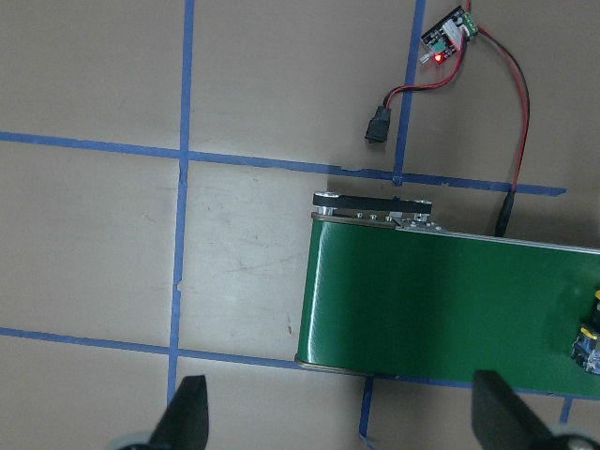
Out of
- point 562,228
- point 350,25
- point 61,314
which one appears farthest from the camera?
point 61,314

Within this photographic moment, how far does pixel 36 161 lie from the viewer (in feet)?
1.620

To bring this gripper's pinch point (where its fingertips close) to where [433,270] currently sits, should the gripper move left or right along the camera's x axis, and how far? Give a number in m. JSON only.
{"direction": "right", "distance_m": 0.115}

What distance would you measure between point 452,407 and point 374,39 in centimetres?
43.5

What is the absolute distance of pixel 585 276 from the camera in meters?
0.422

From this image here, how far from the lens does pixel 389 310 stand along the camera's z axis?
0.431 metres

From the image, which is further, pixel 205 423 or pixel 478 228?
pixel 478 228

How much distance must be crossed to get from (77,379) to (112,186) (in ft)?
0.819

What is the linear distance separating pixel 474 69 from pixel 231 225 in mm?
313

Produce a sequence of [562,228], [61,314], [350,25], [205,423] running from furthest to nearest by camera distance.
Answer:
[61,314]
[562,228]
[350,25]
[205,423]

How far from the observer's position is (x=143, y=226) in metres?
0.503

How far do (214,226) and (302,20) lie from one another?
243mm

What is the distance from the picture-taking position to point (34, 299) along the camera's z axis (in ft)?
1.720

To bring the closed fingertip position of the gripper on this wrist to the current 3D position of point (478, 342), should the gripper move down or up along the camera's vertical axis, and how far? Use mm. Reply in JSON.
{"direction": "down", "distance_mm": 58}

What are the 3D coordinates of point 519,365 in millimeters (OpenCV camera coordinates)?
(219, 139, 437)

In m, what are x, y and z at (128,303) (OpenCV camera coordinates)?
(-0.208, 0.092, 0.520)

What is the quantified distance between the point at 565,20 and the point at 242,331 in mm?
488

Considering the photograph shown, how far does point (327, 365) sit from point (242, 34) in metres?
0.356

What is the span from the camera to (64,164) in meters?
0.493

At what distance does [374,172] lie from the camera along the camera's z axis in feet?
1.579

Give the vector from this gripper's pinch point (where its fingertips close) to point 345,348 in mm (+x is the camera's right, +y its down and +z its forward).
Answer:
(31, 65, 277)

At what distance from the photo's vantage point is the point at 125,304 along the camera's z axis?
0.521m

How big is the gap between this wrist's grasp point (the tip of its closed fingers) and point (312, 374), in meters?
0.387

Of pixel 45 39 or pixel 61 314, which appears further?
pixel 61 314

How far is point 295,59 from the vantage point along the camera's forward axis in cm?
46.3

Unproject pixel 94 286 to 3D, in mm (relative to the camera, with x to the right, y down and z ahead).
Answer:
(-248, 71, 518)

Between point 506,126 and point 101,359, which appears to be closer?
point 506,126
